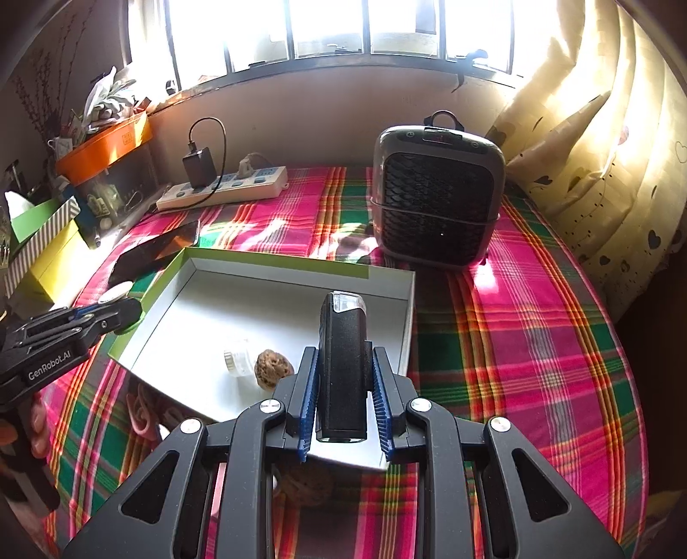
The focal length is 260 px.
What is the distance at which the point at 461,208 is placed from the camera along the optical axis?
0.644 ft

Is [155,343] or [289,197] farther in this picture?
[289,197]

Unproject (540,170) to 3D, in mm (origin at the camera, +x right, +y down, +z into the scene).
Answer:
(349, -206, 332)

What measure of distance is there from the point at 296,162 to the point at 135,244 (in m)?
0.349

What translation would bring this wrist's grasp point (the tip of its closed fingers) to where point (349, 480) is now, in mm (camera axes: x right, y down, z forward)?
(4, 85, 6)

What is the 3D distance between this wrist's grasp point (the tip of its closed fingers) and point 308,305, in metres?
0.109

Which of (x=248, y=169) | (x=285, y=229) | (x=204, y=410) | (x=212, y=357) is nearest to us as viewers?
(x=204, y=410)

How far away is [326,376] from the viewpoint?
0.102 metres

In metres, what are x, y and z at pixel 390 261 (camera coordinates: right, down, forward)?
(0.050, -0.027, 0.266)

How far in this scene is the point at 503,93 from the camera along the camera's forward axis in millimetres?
321

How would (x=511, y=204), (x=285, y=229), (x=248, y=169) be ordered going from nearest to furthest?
(x=285, y=229)
(x=511, y=204)
(x=248, y=169)

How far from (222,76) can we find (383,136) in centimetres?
45.1

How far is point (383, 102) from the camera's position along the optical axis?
38.8cm

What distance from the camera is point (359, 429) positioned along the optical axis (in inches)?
3.55

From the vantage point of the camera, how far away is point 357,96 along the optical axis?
38.7 centimetres

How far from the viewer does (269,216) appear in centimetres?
34.1

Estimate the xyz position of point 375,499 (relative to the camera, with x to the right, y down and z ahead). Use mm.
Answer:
(21, 131, 126)

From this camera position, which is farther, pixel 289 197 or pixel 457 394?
pixel 289 197

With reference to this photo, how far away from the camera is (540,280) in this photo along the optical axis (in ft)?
0.785

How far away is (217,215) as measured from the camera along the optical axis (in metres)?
0.372

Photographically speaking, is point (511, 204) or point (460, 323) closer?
point (460, 323)

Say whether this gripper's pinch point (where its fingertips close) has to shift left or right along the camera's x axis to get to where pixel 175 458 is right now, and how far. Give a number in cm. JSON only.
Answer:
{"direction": "left", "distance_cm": 4.8}

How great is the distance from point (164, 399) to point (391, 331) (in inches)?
7.89

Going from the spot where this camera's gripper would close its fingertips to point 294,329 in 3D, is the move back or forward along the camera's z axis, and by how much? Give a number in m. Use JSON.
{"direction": "forward", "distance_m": 0.087}

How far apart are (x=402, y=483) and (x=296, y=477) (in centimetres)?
6.7

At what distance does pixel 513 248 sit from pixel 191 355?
0.372 metres

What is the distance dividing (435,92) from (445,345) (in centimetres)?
43.3
